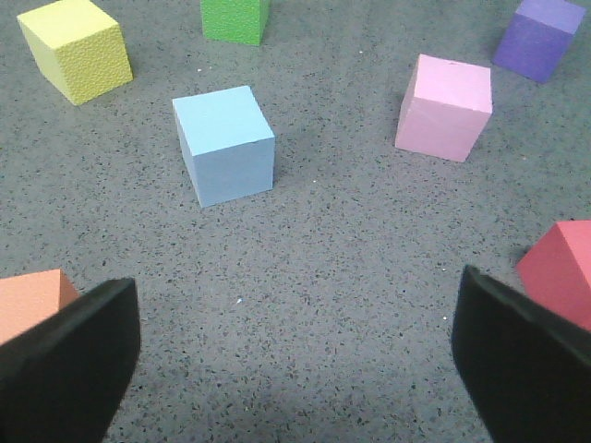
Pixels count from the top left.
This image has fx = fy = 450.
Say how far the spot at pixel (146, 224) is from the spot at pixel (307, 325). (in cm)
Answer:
Estimated: 14.2 cm.
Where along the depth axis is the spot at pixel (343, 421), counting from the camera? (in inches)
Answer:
About 10.6 in.
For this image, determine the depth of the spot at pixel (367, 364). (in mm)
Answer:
About 290 mm from the camera.
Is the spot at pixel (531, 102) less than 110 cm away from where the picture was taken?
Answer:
Yep
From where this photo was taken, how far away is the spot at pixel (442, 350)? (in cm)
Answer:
Approximately 30.0 cm.
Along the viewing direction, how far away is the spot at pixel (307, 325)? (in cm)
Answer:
Approximately 30.3 cm.
